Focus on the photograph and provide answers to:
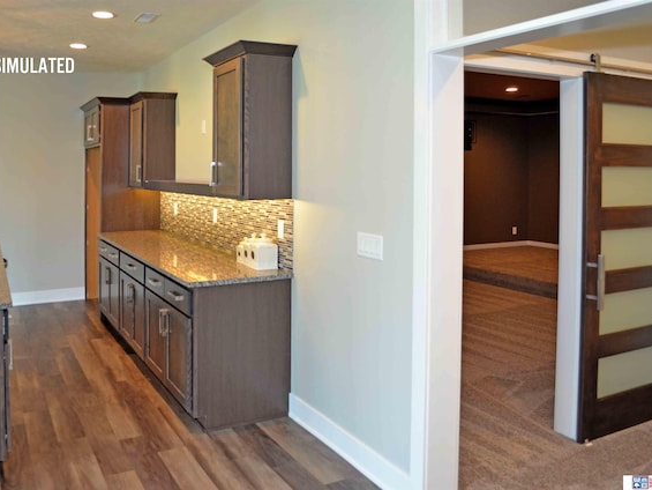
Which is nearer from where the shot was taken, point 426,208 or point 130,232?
point 426,208

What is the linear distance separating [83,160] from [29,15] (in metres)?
2.99

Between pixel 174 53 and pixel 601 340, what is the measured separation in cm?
444

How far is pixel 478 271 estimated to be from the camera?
9.43 m

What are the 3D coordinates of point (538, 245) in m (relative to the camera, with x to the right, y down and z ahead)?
(3.85, 0.01, 11.88)

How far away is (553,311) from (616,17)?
18.7 ft

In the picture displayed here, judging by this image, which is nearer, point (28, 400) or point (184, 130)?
point (28, 400)

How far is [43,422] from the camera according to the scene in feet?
12.6

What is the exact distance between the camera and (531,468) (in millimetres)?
3364

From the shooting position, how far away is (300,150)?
12.4 feet

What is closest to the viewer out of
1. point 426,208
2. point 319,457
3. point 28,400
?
point 426,208

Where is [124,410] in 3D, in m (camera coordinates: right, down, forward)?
(-1.27, 1.04, 4.05)

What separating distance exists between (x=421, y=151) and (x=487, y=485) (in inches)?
65.1

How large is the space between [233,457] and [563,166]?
238 cm

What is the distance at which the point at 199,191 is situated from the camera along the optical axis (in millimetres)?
4611

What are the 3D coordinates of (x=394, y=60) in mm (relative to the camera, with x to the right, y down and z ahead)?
(311, -843, 2986)

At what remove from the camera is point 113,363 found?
5.06m

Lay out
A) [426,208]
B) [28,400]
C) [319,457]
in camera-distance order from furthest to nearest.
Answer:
[28,400] > [319,457] > [426,208]

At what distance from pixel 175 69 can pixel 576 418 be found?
14.8ft

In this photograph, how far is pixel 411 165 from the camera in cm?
289

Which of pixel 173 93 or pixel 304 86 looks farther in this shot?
pixel 173 93

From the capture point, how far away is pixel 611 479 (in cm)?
324

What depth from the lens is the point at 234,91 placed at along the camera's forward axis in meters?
3.80
